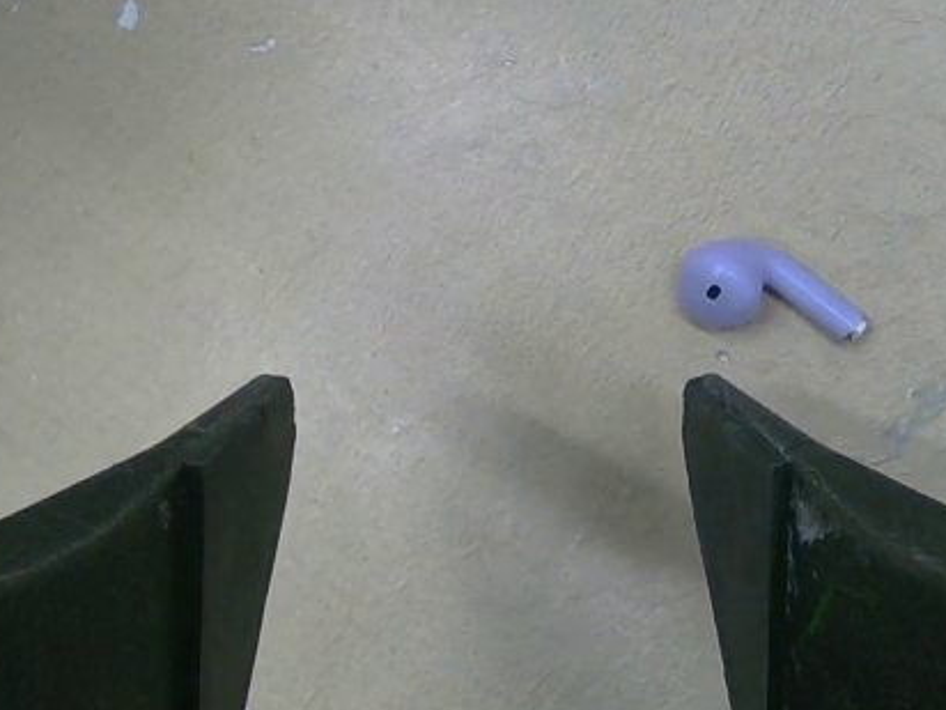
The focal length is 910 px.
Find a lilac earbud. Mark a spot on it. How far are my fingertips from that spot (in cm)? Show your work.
Where the fingertips would meet: pixel (488, 395), depth ≈ 15.0 cm
Lilac earbud: pixel (726, 276), depth ≈ 16.4 cm
Ahead = object depth − fingertip depth = 16.4 − 15.0 = 1.4 cm
Right of the fingertips ≈ 4.3 cm
Down from the fingertips ≈ -2.0 cm
Total distance = √(ahead² + right² + down²) = √(1.4² + 4.3² + (-2.0)²) = 4.9 cm
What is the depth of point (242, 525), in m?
0.119
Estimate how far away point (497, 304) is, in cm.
18.3
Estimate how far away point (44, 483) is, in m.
0.223
